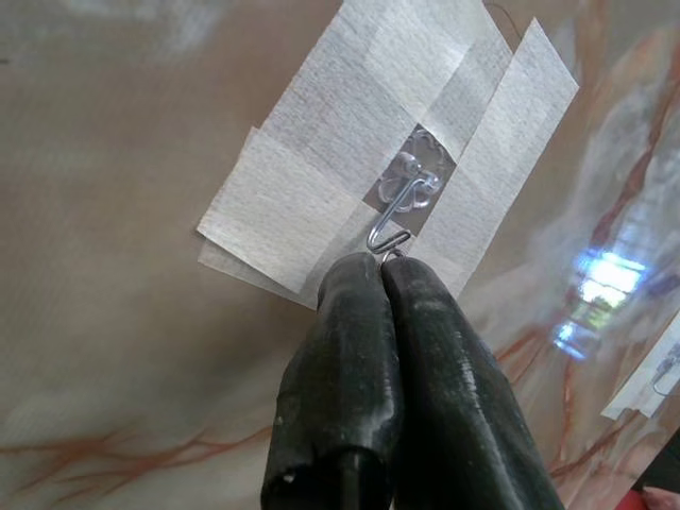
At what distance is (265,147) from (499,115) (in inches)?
2.98

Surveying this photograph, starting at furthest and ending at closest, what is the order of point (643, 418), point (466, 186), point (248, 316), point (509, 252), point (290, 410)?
point (643, 418) > point (509, 252) > point (466, 186) > point (248, 316) > point (290, 410)

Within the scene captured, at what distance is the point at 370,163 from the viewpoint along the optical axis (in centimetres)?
11.3

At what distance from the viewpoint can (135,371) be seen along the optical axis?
0.103 m

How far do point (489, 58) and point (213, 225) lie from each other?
8.8 centimetres

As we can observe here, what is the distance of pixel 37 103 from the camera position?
0.073 meters

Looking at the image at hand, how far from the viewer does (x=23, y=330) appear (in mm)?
87

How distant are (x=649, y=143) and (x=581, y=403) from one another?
162 mm

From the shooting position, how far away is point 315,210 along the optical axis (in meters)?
0.110

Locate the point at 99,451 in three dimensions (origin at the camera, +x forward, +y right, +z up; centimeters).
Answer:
(10.7, -6.0, -5.2)

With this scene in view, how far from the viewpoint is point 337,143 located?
106 millimetres

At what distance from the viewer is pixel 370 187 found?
11.6 cm

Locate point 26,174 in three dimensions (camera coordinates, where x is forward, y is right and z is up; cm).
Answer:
(7.6, -5.5, 1.3)

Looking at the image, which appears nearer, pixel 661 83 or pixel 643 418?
pixel 661 83

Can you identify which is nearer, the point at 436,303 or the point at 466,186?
the point at 436,303

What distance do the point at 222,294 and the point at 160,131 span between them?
42 mm

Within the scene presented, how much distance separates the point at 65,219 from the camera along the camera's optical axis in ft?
0.271
